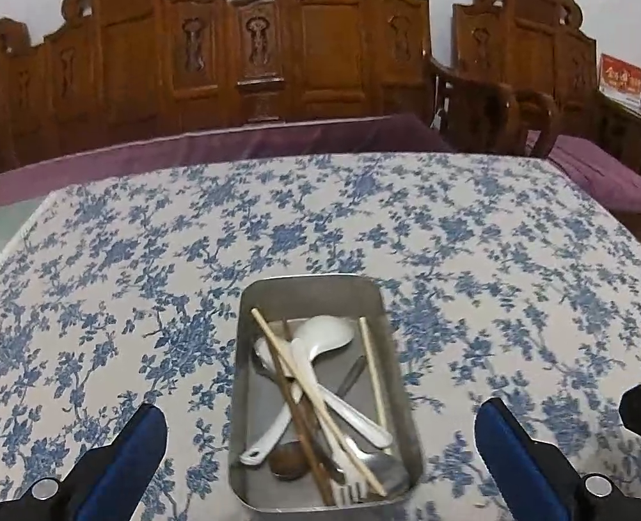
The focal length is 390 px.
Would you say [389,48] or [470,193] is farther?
[389,48]

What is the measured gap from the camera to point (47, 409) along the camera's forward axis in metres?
0.29

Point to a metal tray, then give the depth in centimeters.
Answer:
(322, 287), 36.4 centimeters

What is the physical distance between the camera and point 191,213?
56.4 cm

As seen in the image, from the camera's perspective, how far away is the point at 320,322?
35.0 cm

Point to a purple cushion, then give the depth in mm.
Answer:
(194, 148), 1113 mm

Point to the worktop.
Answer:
(514, 257)

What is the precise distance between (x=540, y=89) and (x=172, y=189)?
1445mm

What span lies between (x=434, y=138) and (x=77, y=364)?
1124 millimetres

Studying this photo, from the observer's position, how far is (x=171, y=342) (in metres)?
0.36

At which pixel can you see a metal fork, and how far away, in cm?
[355,489], 24.4 cm

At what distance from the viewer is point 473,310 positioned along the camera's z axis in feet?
1.30

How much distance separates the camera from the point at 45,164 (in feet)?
3.80

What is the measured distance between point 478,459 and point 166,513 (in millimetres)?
243

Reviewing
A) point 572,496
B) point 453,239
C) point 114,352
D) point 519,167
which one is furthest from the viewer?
point 519,167

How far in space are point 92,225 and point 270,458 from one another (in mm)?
482

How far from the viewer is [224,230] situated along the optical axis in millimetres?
526

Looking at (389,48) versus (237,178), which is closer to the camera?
(237,178)

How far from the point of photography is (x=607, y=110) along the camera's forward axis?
49.15 inches

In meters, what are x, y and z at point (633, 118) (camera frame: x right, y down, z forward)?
(1.213, -0.593, 1.105)

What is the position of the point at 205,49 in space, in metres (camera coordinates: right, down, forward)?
(-0.390, -0.727, 1.167)

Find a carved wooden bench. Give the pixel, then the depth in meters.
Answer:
[310,39], 1.195 meters

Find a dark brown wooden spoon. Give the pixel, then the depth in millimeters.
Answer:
[289,462], 258 millimeters
